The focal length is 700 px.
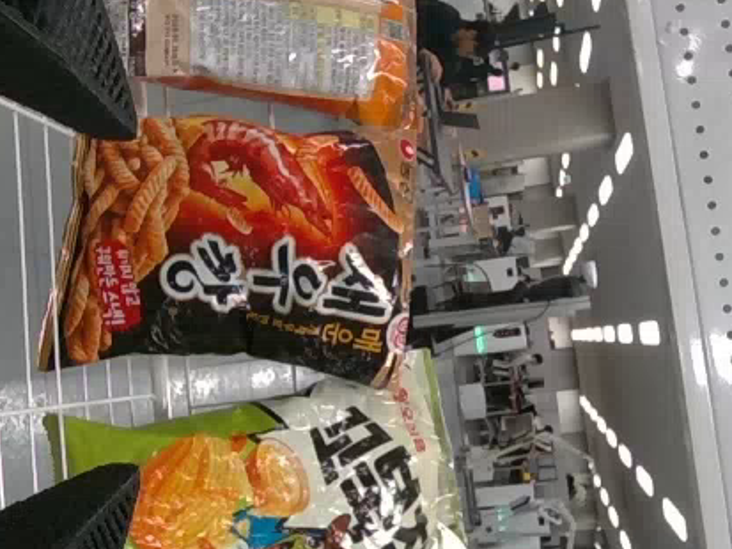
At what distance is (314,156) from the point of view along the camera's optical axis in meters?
0.419

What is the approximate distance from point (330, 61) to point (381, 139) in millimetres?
60

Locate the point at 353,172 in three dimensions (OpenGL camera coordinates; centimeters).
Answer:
(-0.7, 6.1, -42.4)

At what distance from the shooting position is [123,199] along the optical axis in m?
0.410

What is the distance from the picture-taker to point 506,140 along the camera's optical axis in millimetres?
6578

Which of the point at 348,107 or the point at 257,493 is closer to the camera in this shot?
the point at 257,493

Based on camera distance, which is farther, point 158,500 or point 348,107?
point 348,107

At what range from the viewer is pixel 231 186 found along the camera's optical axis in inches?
16.04

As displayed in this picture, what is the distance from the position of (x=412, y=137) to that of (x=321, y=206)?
0.092m

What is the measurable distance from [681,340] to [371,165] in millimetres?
217

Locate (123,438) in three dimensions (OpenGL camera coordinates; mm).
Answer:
(-133, -90, -388)

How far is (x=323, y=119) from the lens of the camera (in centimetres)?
47.8

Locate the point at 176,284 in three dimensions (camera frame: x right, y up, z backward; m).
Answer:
(-0.105, -0.006, -0.395)

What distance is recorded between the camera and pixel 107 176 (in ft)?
1.373

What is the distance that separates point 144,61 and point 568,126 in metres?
6.524

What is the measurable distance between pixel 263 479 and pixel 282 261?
0.124m

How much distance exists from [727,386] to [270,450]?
0.899ft

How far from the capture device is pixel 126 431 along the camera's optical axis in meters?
0.391

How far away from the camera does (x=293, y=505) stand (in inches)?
15.57

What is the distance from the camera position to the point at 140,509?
37.6 centimetres
